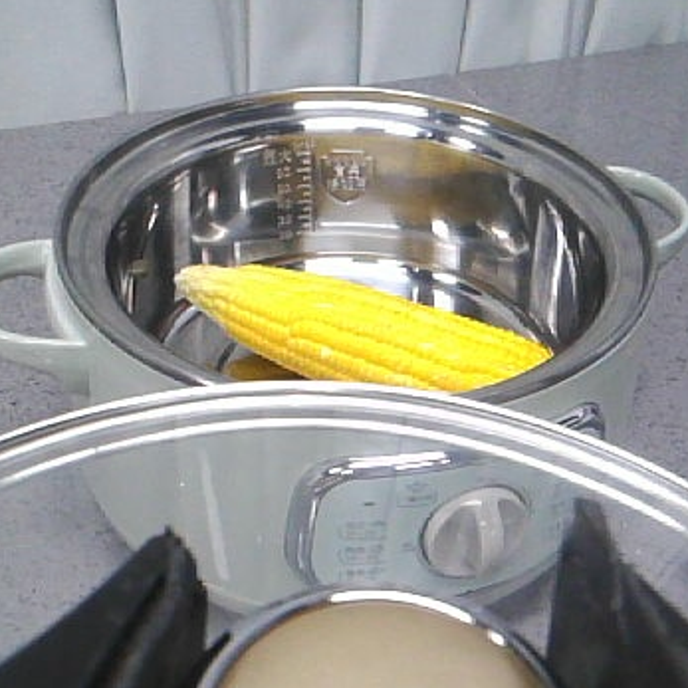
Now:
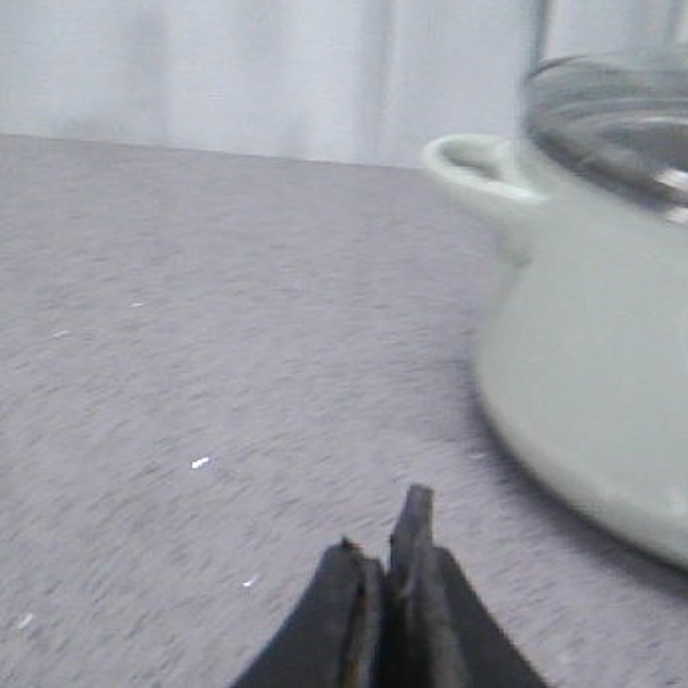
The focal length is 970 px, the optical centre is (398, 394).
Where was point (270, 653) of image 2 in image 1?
on the gripper
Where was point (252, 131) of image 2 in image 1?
out of view
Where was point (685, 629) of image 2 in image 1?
hidden
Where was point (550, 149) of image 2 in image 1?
[78, 299]
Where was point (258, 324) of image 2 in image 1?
out of view
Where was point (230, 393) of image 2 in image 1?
out of view
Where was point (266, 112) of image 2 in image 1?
out of view
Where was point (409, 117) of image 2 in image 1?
out of view
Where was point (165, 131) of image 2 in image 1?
out of view
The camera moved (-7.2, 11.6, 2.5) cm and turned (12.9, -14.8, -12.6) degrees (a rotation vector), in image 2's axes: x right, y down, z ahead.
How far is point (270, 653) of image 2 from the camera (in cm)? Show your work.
In image 1: it moves with the camera, so can't triangulate
Estimated depth ≈ 9.4 cm
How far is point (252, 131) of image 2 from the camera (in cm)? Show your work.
In image 1: out of view, so can't triangulate
Estimated depth ≈ 73.4 cm
